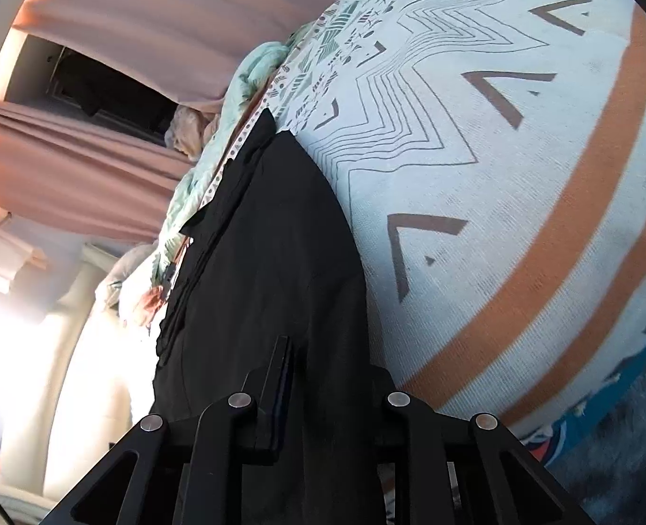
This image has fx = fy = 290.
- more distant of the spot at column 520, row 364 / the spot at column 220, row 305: the spot at column 220, row 305
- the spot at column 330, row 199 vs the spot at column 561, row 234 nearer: the spot at column 561, row 234
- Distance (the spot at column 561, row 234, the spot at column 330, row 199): 12.2 centimetres
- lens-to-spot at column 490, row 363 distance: 7.3 centimetres
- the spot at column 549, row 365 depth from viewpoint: 6.2 centimetres
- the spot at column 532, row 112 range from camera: 7.6 centimetres
